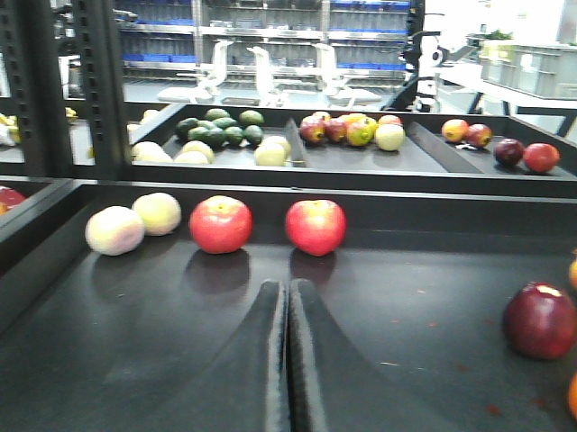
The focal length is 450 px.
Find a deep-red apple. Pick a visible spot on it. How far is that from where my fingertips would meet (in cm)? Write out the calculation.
Where the fingertips would meet: at (287, 314), depth ~ 12.0 cm
Deep-red apple: at (315, 222), depth ~ 70.2 cm
Ahead = object depth - fingertip depth = 70.2 - 12.0 = 58.2 cm
Right of the fingertips ~ 4.5 cm
Down from the fingertips ~ 0.0 cm
Straight-line distance = sqrt(ahead**2 + right**2 + down**2) = sqrt(58.2**2 + 4.5**2 + 0.0**2) = 58.4 cm
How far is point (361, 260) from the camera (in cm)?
72.9
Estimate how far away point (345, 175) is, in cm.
91.9
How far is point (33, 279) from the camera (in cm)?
62.7
